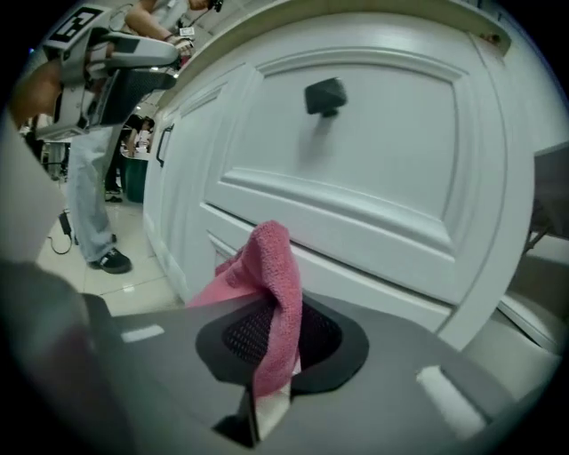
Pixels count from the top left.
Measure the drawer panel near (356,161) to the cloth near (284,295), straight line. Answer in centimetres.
10.7 cm
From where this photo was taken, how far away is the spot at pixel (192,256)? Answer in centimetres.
19.8 cm
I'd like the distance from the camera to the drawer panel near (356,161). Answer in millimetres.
85 mm
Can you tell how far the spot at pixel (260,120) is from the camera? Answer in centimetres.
11.9 cm
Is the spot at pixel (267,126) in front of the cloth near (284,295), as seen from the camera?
no
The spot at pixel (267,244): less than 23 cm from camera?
yes
